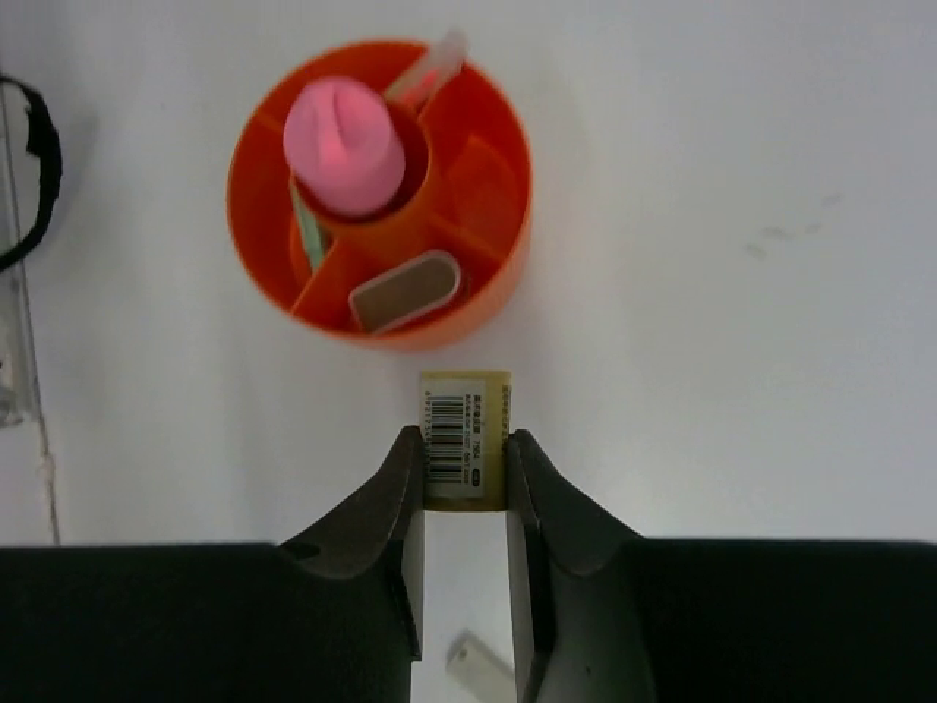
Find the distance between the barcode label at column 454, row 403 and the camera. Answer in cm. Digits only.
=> 13.8
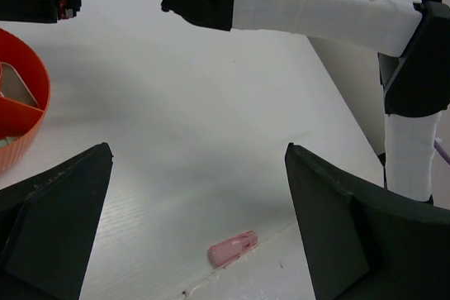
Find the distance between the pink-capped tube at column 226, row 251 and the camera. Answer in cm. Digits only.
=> 43.8
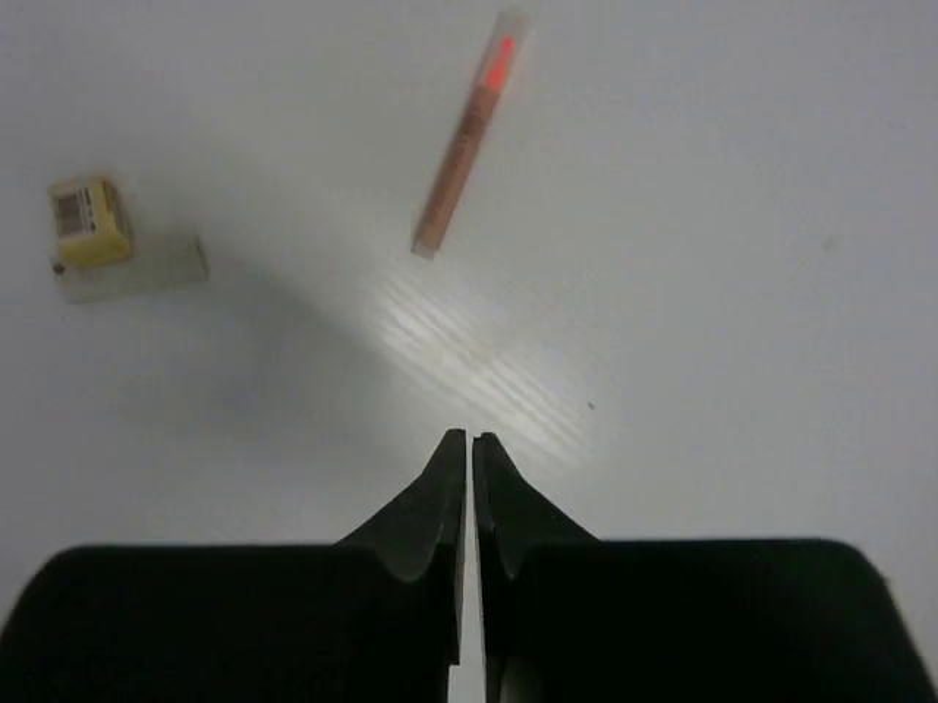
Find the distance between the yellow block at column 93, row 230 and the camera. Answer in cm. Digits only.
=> 21.4
